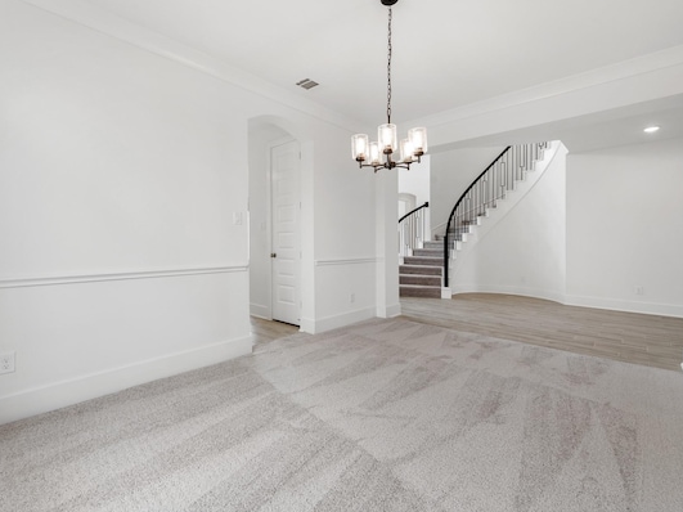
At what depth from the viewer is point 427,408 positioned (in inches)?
94.7

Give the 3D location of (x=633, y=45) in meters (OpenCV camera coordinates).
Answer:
(2.44, -1.77, 3.01)

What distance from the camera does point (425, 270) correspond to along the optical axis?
300 inches

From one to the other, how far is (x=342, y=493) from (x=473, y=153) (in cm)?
1001

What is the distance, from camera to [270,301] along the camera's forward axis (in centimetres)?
497

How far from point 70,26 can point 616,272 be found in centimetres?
758

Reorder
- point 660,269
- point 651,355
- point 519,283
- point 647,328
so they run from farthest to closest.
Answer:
point 519,283 > point 660,269 > point 647,328 > point 651,355

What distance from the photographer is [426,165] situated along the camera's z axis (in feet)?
32.3

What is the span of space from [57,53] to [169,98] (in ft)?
2.46

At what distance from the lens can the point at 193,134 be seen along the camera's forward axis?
2950mm

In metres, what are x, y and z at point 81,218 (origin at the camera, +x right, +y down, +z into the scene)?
(-1.84, -0.27, 2.35)

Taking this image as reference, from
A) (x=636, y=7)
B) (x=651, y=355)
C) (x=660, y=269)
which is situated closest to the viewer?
(x=636, y=7)

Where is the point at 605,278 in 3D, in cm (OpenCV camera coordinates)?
(439, 37, 604)

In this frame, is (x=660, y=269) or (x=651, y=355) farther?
(x=660, y=269)

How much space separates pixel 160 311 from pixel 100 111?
1.59 m

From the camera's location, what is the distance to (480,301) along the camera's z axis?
22.1 ft

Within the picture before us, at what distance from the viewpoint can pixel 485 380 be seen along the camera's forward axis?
291 cm

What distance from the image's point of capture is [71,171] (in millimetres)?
2290

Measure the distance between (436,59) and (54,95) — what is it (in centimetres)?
302

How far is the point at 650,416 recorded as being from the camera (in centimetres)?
239

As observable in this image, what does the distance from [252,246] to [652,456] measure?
4.59 meters

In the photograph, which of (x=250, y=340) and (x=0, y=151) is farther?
(x=250, y=340)

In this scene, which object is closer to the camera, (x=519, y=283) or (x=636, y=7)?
(x=636, y=7)
